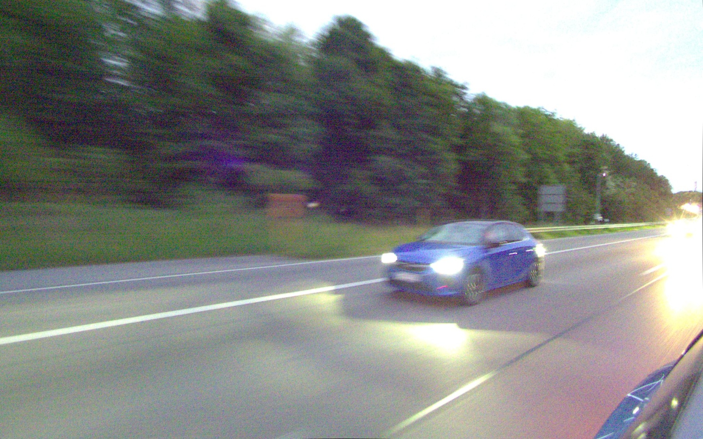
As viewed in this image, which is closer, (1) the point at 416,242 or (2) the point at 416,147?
(1) the point at 416,242

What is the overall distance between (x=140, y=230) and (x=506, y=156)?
32.5 m

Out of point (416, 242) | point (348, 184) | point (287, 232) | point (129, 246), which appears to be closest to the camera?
point (416, 242)

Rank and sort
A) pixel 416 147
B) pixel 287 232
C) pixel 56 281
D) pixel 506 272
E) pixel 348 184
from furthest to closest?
pixel 416 147 → pixel 348 184 → pixel 287 232 → pixel 56 281 → pixel 506 272

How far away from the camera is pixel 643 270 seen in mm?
10115

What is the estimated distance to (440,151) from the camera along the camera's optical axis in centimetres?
3096

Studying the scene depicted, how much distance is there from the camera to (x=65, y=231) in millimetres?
11780

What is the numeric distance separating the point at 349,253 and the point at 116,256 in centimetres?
755

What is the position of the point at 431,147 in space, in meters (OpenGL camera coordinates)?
(7.15, 5.53, -30.75)

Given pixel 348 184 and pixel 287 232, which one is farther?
pixel 348 184

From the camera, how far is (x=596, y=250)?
15.8m

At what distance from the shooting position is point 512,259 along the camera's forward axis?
275 inches

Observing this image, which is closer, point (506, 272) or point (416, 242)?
point (506, 272)

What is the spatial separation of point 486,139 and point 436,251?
1333 inches

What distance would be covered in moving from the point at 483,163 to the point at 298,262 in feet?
102

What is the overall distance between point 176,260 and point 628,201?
83.1 metres

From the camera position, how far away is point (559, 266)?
1073 centimetres

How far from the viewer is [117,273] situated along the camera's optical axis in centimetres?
913

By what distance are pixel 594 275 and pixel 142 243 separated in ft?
43.5

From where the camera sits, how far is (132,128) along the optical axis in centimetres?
2152

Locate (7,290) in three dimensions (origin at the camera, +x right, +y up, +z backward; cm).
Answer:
(-661, -141, -708)

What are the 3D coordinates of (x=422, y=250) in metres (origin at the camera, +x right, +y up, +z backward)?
(1.39, -0.61, -6.69)

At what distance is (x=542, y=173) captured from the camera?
44742 mm
